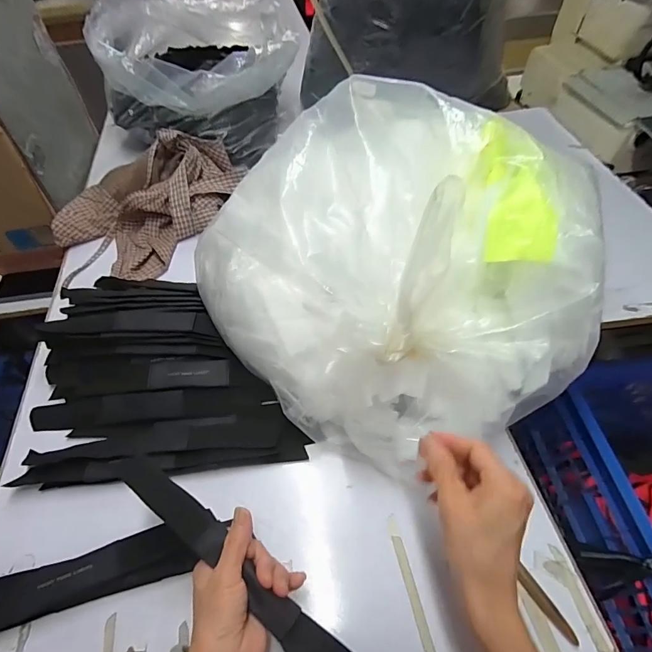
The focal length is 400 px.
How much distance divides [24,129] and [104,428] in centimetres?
53.5

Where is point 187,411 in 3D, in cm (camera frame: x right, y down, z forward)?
(-17.9, 11.0, 48.4)

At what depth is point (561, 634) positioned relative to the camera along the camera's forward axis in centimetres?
35.5

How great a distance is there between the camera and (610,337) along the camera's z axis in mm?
1418

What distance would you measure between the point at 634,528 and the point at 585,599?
0.430 m

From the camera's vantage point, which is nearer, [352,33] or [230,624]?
[230,624]

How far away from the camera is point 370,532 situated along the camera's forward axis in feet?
1.352

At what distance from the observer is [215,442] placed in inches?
17.69

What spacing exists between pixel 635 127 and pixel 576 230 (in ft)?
1.896

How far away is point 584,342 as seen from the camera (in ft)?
1.263

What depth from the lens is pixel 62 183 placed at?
738mm

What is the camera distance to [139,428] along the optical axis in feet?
1.512

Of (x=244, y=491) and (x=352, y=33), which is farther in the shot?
(x=352, y=33)

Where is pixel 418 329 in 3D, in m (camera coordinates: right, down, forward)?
(0.083, 0.006, 0.383)

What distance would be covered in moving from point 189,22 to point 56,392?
846 mm

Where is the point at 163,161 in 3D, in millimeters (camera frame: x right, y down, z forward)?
(-308, -302, 747)

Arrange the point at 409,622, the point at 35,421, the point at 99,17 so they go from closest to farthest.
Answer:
1. the point at 409,622
2. the point at 35,421
3. the point at 99,17

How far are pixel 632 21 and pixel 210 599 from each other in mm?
1161

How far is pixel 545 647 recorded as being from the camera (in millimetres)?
354

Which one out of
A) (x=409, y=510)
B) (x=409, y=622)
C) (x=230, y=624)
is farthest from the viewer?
(x=409, y=510)

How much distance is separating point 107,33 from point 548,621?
45.49 inches

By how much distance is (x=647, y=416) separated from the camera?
1073 mm

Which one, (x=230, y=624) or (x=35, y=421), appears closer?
(x=230, y=624)
